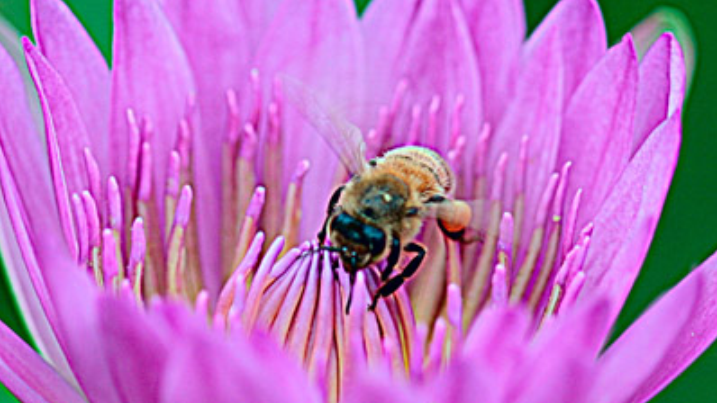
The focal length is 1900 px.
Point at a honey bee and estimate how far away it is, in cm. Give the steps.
Pixel: (382, 200)
Edge pixels: (294, 83), (420, 265)
Size in the image = sqrt((420 - 294)**2 + (265 - 83)**2) = 221 px
Actual size ~ 1.6 cm
Distance = focal length * actual size / size in the image = 1900 * 1.6 / 221 = 13.8 cm
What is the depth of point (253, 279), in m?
0.14
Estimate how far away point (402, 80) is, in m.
0.15
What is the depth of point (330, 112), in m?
0.14
